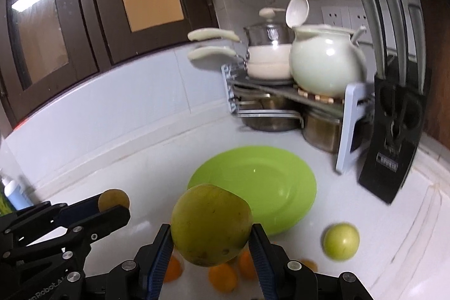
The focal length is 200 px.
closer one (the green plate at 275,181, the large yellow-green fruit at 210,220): large yellow-green fruit
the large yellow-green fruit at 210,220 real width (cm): 4.4
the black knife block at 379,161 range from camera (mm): 225
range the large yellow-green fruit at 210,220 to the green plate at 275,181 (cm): 25.9
